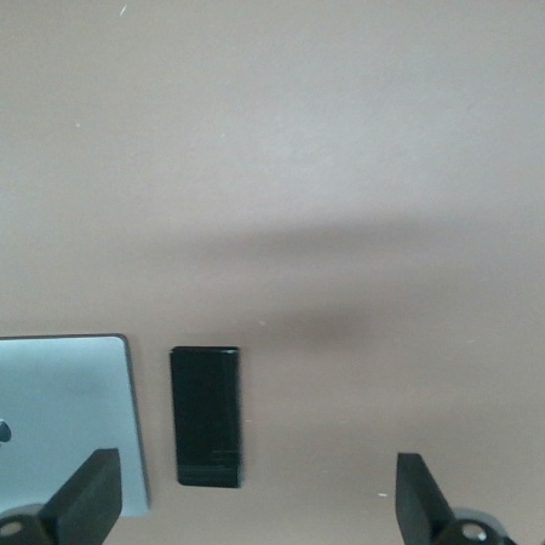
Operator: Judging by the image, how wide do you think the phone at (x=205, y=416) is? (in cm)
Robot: About 7 cm across.
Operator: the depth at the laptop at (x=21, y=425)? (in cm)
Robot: 51 cm, roughly.
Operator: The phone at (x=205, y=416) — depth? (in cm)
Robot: Roughly 50 cm from the viewpoint.
